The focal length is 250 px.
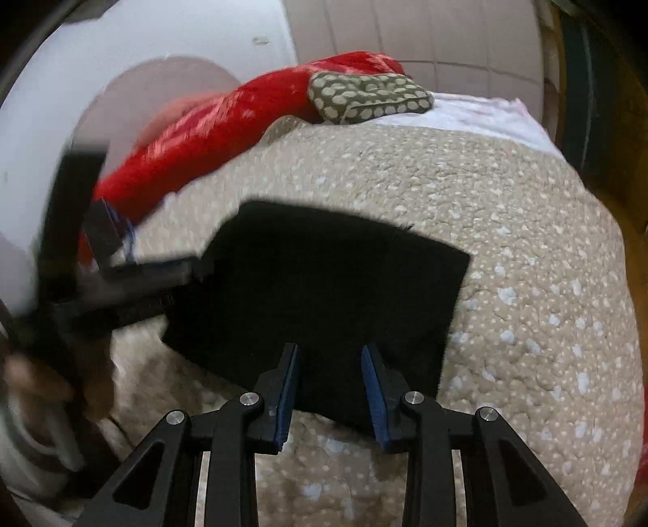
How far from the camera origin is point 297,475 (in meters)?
0.118

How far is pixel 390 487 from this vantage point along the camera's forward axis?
10.3cm

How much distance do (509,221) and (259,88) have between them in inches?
29.50

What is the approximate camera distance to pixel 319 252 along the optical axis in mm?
170

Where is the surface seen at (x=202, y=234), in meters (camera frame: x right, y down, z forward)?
(-0.176, -0.075, 0.321)

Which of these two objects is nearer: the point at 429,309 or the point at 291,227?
the point at 429,309

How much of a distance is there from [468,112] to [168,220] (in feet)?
3.163

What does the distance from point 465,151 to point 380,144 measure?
0.550 feet

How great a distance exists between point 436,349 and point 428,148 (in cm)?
41.2

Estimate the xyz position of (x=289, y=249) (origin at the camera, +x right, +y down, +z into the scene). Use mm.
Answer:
(-26, -27, 177)

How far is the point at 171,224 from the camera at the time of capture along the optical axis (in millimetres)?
378

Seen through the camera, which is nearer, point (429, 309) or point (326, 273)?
point (429, 309)

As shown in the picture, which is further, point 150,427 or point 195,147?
point 195,147

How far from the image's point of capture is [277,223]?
0.188 m

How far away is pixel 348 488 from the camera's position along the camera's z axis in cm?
10.8

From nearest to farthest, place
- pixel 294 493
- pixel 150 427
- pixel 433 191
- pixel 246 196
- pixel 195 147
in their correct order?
pixel 294 493
pixel 150 427
pixel 433 191
pixel 246 196
pixel 195 147

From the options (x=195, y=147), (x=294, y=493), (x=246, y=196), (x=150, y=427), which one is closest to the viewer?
(x=294, y=493)

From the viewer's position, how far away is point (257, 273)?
17.5cm

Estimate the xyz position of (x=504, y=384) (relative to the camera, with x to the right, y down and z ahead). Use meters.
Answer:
(0.118, 0.064, 0.124)

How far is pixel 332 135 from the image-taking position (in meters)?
0.509

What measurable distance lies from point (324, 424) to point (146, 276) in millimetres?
139

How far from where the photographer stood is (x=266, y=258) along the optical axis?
0.179 m

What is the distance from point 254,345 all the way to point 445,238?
0.201 m
